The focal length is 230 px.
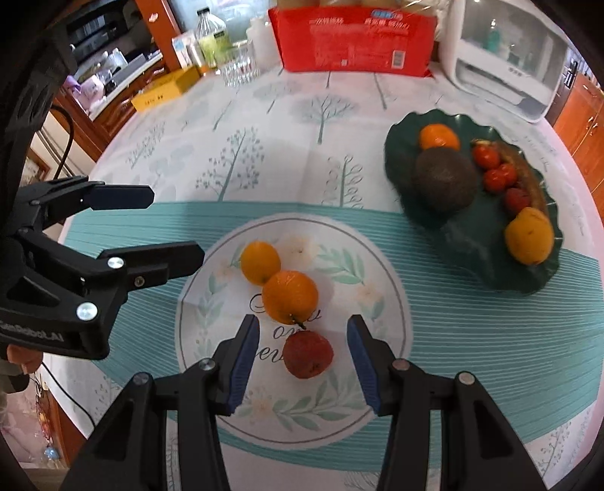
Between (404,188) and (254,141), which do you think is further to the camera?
(254,141)

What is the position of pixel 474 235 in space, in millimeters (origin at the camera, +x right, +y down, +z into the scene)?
(162, -23, 173)

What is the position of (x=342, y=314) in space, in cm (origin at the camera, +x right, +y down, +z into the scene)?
(3.1, 4.2, 17.4)

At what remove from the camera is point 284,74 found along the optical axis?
1.114 ft

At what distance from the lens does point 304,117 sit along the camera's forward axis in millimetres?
270

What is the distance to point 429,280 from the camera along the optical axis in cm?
17.3

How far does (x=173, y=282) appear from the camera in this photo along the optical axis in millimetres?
205

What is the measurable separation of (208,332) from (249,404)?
7.1cm

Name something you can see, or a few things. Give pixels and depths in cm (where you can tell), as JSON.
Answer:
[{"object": "avocado", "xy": [446, 183], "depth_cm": 14.6}, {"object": "dark green plate", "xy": [483, 234], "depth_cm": 17.2}, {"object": "red box", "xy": [355, 42]}, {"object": "small red fruit", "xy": [308, 353], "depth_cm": 14.0}, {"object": "white countertop appliance", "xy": [506, 64]}, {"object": "yellow fruit", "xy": [529, 236]}]

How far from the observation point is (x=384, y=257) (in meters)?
0.19

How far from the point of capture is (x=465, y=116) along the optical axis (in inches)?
8.24

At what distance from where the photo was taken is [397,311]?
0.17 metres

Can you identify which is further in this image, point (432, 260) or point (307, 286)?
point (432, 260)

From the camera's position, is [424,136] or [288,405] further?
[424,136]

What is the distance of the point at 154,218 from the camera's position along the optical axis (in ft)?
0.79

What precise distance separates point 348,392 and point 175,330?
16.1 centimetres

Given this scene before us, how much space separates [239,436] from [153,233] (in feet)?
0.77

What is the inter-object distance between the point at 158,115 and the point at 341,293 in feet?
1.77
